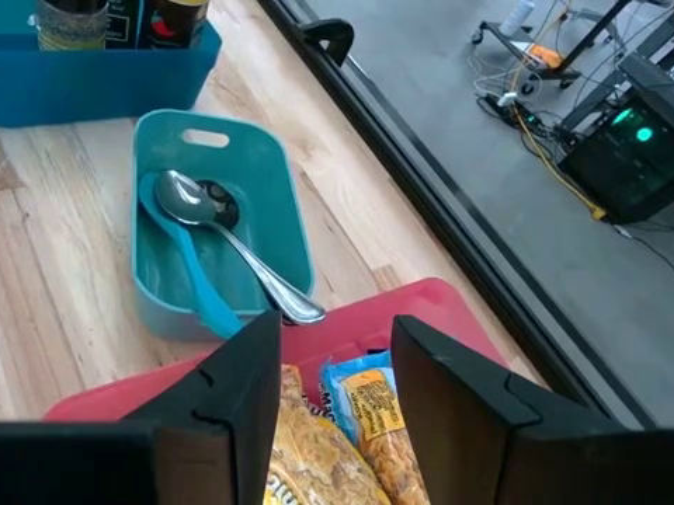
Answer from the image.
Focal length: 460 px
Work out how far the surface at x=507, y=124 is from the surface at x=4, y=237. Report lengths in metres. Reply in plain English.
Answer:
The distance separating the surface at x=507, y=124 and the surface at x=4, y=237 is roughly 2.951 metres.
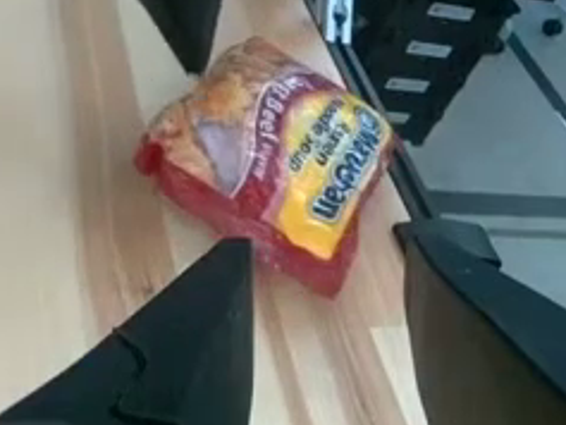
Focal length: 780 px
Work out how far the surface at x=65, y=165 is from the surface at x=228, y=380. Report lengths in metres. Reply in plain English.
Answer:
The distance separating the surface at x=65, y=165 and the surface at x=228, y=380 is roughly 0.306 metres.
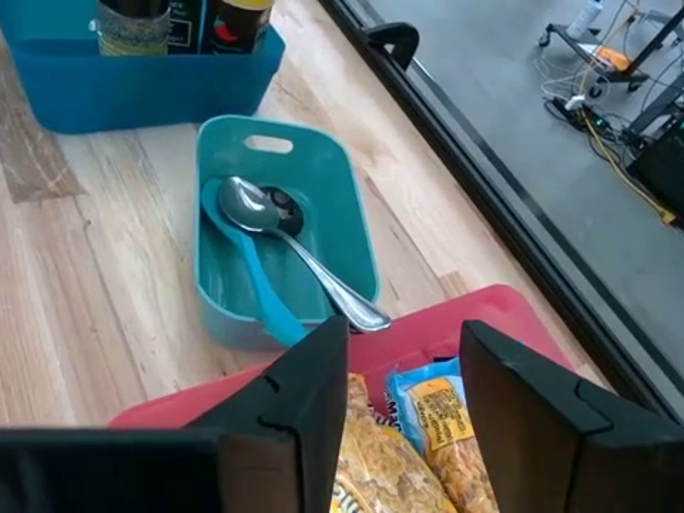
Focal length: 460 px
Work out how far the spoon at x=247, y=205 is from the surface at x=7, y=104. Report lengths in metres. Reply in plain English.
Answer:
The distance separating the spoon at x=247, y=205 and the surface at x=7, y=104 is roughly 0.184 metres.
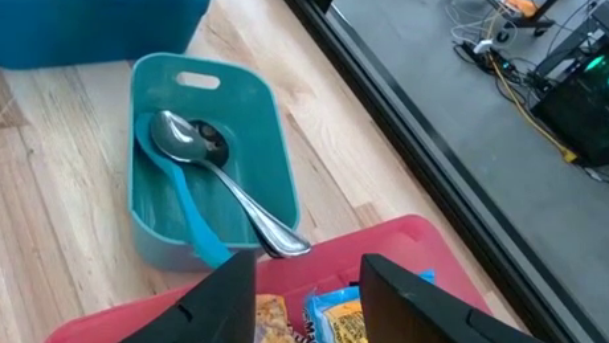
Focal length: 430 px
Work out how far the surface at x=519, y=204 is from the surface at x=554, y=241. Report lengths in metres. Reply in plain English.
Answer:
The distance separating the surface at x=519, y=204 and the surface at x=554, y=241 is roughly 0.220 metres.
